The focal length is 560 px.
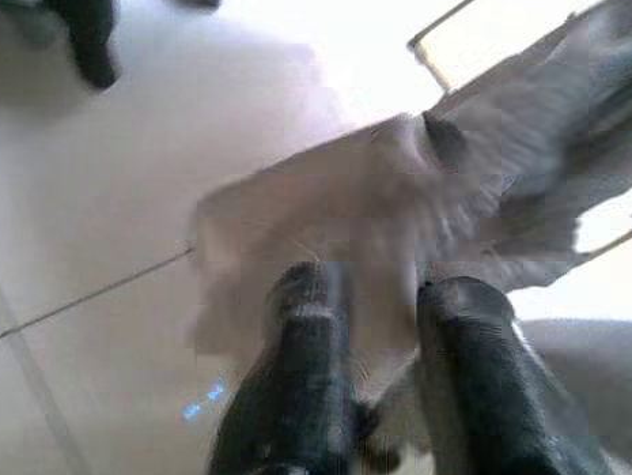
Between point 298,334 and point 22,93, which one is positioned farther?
point 22,93

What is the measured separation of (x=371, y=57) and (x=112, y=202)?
0.506 m

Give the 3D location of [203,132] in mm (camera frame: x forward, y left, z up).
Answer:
(869, 173, 162)

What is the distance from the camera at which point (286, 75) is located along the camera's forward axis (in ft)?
3.046

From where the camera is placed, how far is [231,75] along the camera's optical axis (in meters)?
0.901

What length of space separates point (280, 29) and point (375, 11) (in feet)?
0.633

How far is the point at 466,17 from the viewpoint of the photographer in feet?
3.486

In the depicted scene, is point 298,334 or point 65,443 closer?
point 298,334

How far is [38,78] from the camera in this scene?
83.8 centimetres

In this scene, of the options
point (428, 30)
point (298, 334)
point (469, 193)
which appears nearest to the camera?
point (298, 334)

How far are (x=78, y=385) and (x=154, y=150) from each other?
350 millimetres

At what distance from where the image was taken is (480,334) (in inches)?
2.77

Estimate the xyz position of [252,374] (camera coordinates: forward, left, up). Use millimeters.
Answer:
(76, 9, -19)

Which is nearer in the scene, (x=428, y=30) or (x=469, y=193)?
(x=469, y=193)

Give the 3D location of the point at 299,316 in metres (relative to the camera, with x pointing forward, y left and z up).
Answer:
(0.078, 0.002, -0.011)

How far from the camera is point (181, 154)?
2.809ft

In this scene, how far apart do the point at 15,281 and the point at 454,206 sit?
765 mm

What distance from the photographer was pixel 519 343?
7.0cm

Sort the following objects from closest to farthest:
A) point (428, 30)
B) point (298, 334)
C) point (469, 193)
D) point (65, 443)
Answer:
point (298, 334), point (469, 193), point (65, 443), point (428, 30)

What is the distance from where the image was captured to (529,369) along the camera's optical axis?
2.57 inches

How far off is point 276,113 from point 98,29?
0.284m

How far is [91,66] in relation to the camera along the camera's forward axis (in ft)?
2.683

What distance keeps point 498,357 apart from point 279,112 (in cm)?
87.4
